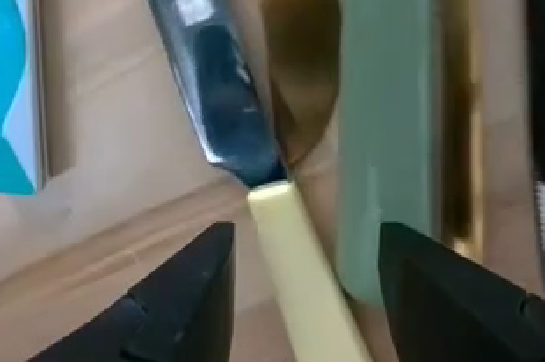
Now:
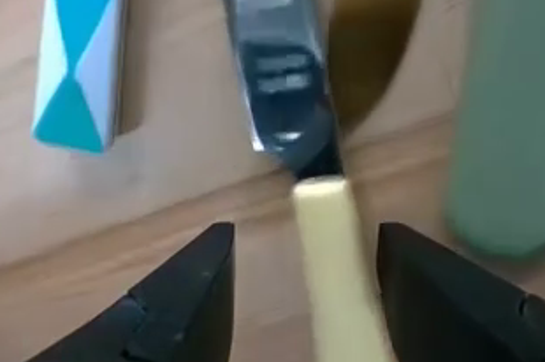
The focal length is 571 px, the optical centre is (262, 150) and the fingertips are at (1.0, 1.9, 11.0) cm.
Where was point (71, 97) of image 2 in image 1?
[1, 151]
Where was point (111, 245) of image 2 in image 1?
[54, 271]
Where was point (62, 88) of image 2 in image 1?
out of view
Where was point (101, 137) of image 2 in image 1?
[32, 182]
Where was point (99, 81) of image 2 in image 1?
[24, 135]
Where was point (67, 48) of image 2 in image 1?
out of view
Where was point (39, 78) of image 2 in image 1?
out of view
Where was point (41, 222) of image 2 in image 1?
out of view
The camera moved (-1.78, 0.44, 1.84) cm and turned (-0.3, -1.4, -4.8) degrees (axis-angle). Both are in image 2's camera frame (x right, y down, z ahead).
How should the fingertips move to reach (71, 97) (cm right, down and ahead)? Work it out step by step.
In image 1: (1, 151)
Lens distortion: small
Without the rotation = (1, 151) rotated by (0.3, 1.4, 4.8) degrees = (19, 127)
Disparity in x = 19 - 71 = -52 px
Pixels from centre = 19 - 262 = -243 px
Depth = (focal length * move right - pixels from centre * move ahead) / disparity = (571 * (-1.78) - (-243) * 1.84) / (-52) = (-1016.38 - (-447.12)) / (-52) = -569.26 / (-52) = 10.9 cm
Right of the camera = (x - centre x) * depth / focal length = (71 - 262) * 10.9 / 571 = -3.6 cm
Down from the camera = (y - centre y) * depth / focal length = (97 - 150) * 10.9 / 571 = -1.0 cm
From the fingertips = (right, down, depth) - fingertips = (-3.6, -1.0, 10.9) - (1.0, 1.9, 11.0) = (-4.6, -2.9, -0.1) cm
Is that point where the fingertips would close? no
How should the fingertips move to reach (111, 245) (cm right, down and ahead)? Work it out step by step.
In image 1: (54, 271)
Lens distortion: small
Without the rotation = (54, 271) rotated by (0.3, 1.4, 4.8) degrees = (61, 250)
Disparity in x = 61 - 111 = -50 px
Pixels from centre = 61 - 262 = -201 px
Depth = (focal length * move right - pixels from centre * move ahead) / disparity = (571 * (-1.78) - (-201) * 1.84) / (-50) = (-1016.38 - (-369.84)) / (-50) = -646.54 / (-50) = 12.9 cm
Right of the camera = (x - centre x) * depth / focal length = (111 - 262) * 12.9 / 571 = -3.4 cm
Down from the camera = (y - centre y) * depth / focal length = (245 - 150) * 12.9 / 571 = 2.1 cm
From the fingertips = (right, down, depth) - fingertips = (-3.4, 2.1, 12.9) - (1.0, 1.9, 11.0) = (-4.4, 0.2, 1.9) cm
Is that point where the fingertips would close? no
